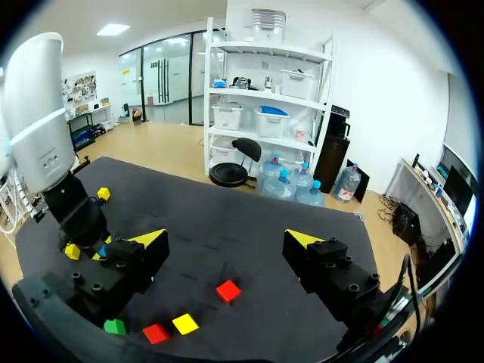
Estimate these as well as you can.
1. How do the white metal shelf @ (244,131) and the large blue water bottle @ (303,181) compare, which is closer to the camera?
Of the white metal shelf @ (244,131) and the large blue water bottle @ (303,181), the camera is closer to the large blue water bottle.
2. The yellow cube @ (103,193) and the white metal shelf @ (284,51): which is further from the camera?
Given the yellow cube @ (103,193) and the white metal shelf @ (284,51), the farther one from the lens is the white metal shelf.
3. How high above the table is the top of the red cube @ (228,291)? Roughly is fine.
Measured up from the table, the highest point of the red cube @ (228,291) is at 0.03 metres.
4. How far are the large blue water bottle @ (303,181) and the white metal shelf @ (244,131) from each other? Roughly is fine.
Taking depth into account, the large blue water bottle @ (303,181) and the white metal shelf @ (244,131) are 0.71 metres apart.
